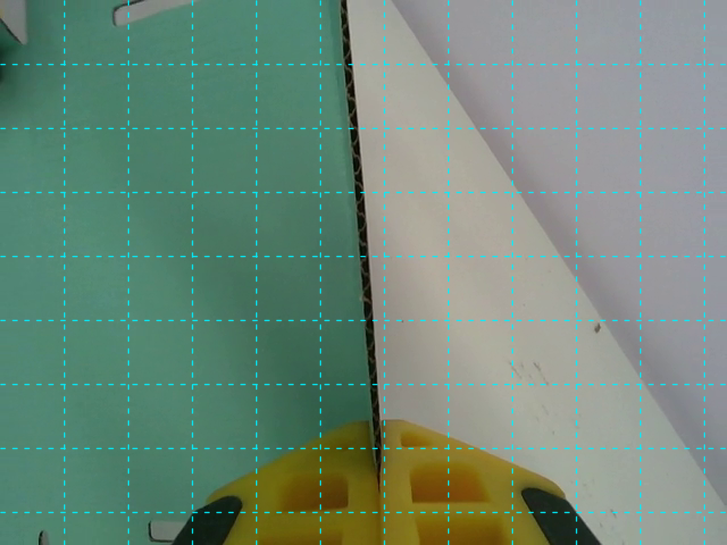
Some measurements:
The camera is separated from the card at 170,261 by 0.160 m.
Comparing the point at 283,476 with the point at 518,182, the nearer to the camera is the point at 283,476.
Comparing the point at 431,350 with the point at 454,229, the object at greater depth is the point at 454,229.
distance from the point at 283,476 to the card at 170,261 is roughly 0.113 m
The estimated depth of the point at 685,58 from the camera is 0.303 m.
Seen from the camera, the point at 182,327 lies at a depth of 0.158 m.
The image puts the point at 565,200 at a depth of 0.421 m.
